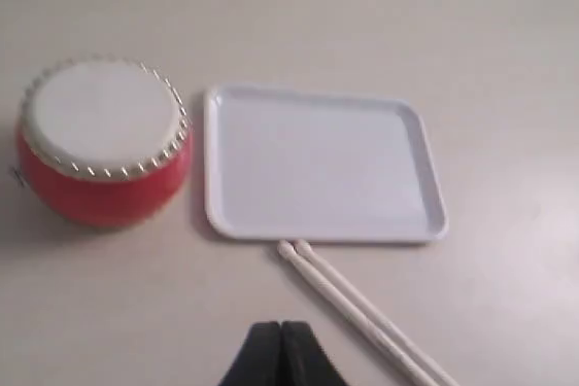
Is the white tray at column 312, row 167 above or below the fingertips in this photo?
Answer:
above
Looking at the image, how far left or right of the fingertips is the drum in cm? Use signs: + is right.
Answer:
-12.4
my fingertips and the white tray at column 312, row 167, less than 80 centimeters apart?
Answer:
yep
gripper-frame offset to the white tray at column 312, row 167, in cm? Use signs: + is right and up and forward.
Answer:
[3.8, -5.7, 41.4]
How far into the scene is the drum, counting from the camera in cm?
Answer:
36.6
